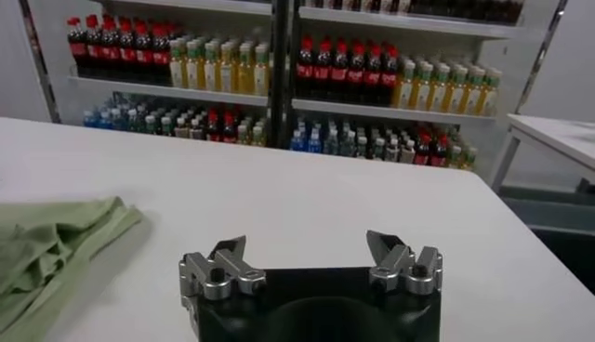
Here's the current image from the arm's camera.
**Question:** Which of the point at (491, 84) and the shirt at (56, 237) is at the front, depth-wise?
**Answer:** The shirt at (56, 237).

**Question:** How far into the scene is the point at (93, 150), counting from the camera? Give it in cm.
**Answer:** Roughly 59 cm.

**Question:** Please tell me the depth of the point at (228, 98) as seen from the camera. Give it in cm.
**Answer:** Roughly 133 cm.

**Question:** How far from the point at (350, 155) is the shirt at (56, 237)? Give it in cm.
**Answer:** Roughly 120 cm.

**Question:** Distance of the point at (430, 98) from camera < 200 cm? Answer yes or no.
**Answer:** Yes.

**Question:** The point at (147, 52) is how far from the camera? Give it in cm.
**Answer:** Roughly 129 cm.

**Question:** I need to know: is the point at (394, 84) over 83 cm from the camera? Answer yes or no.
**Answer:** Yes.

